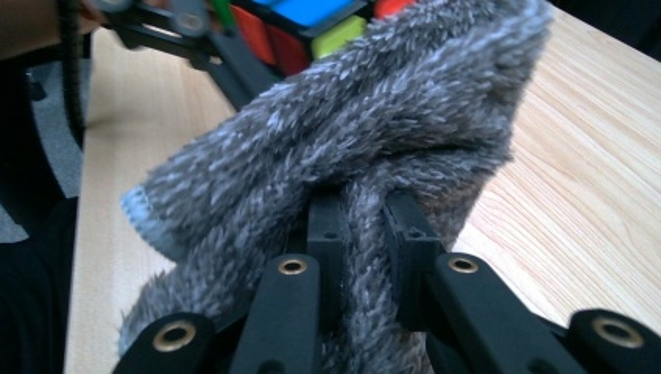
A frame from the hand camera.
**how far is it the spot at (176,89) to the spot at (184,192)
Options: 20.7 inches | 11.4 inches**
11.4 inches

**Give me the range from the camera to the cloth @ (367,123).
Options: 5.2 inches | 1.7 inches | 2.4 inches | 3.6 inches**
3.6 inches

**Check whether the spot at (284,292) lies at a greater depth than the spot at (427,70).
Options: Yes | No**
No

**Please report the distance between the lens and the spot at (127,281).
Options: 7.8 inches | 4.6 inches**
7.8 inches

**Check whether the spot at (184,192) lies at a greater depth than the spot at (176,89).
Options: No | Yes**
No

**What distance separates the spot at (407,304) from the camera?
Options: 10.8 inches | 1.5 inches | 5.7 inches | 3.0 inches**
3.0 inches

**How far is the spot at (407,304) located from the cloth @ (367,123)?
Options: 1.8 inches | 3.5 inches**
1.8 inches

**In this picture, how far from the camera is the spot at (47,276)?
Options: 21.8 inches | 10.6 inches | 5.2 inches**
10.6 inches

